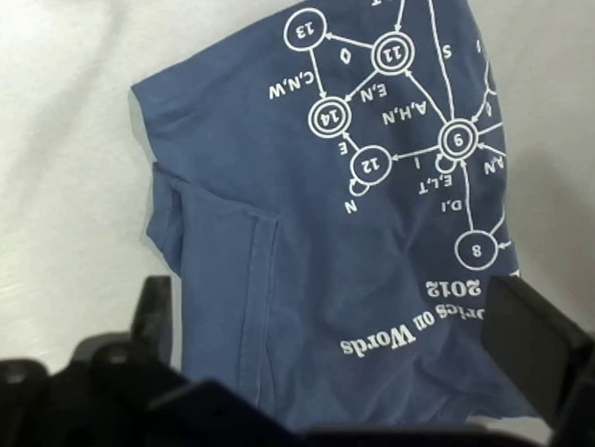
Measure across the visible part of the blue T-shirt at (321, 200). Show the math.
Actual size ≈ 23.8 cm
Edge pixels: (151, 218), (504, 181)
Apparent size = √((504 - 151)² + (218 - 181)²) = 355 px
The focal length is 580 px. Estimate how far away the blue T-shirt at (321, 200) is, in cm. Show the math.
Depth = focal length · actual size / apparent size = 580 · 23.8 / 355 = 38.9 cm
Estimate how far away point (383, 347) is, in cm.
41.2
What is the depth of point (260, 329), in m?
0.412
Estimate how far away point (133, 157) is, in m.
0.405
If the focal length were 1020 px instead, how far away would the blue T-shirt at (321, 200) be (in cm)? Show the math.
Depth = focal length · actual size / apparent size = 1020 · 23.8 / 355 = 68.4 cm
